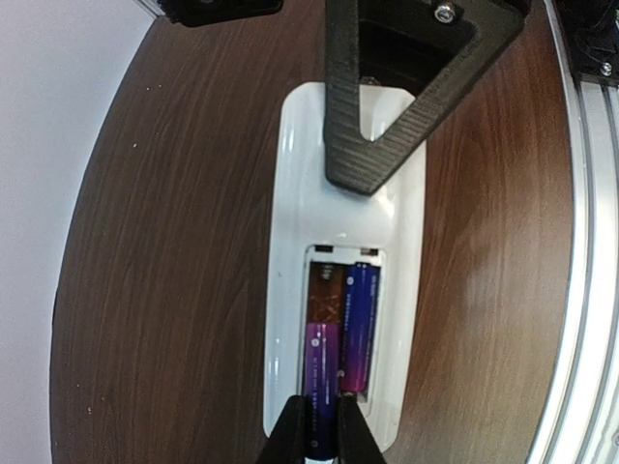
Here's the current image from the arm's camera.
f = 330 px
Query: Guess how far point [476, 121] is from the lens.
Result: 24.2 cm
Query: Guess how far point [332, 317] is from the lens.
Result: 9.9 cm
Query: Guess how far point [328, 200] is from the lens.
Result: 9.5 cm
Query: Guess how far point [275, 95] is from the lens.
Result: 33.2 cm
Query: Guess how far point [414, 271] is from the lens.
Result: 9.8 cm
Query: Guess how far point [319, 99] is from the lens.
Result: 9.7 cm
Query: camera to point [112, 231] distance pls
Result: 40.8 cm
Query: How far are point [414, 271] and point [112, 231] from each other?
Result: 45.0 cm
